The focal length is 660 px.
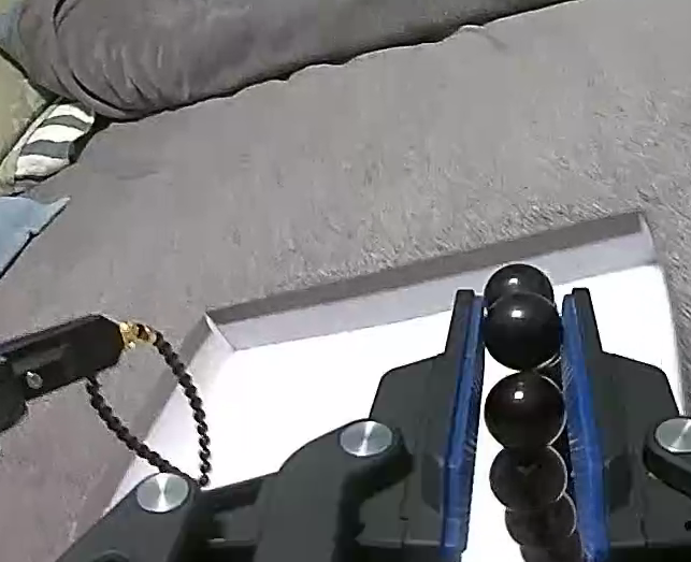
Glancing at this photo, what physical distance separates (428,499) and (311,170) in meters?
0.550

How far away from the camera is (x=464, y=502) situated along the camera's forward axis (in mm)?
76

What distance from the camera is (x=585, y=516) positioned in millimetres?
73

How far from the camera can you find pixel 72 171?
1.043 meters

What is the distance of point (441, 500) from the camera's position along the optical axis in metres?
0.075

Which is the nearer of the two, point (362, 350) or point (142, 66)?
point (362, 350)

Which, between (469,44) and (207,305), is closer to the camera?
(207,305)

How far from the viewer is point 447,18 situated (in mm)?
726

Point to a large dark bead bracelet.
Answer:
(522,405)

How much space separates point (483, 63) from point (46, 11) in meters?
0.931

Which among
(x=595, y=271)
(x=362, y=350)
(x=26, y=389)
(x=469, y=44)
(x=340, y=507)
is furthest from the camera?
(x=469, y=44)

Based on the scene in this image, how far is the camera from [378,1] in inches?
30.34

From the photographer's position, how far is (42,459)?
457 mm

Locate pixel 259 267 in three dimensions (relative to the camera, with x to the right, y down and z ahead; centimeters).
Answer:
(-6.7, -0.9, 51.6)

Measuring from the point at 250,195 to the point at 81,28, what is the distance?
738mm

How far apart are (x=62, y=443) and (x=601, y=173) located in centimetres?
43.2

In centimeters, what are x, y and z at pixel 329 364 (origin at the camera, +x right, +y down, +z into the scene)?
(-1.0, 4.9, 38.6)

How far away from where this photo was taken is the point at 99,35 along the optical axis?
3.629ft
